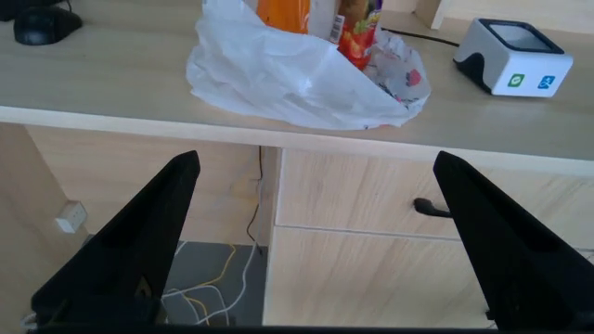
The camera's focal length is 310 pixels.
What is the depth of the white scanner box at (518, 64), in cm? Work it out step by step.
True span ≈ 14.2 cm
Opposite edges: (466, 32), (558, 88)
Apparent span = √((558 - 466)² + (88 - 32)²) = 108 px
Depth = focal length · true span / apparent span = 310 · 14.2 / 108 = 40.8 cm
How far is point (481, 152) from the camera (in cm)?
31.6
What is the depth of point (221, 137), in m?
0.301
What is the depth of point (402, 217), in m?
0.392
